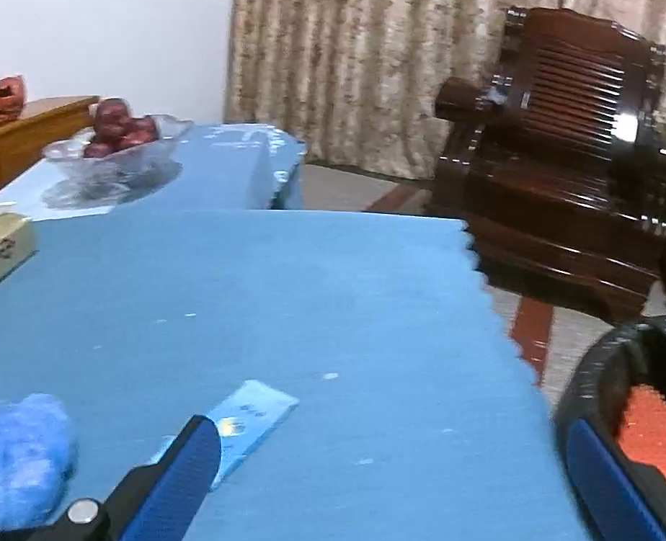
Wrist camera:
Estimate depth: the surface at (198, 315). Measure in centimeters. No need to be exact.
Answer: Approx. 40 cm
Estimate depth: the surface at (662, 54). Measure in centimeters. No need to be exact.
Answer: Approx. 127 cm
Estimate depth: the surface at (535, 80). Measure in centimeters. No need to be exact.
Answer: Approx. 160 cm
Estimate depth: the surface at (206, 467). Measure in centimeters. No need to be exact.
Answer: Approx. 10 cm
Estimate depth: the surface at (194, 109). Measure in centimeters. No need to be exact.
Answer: Approx. 235 cm
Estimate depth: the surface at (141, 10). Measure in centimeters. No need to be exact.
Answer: Approx. 175 cm
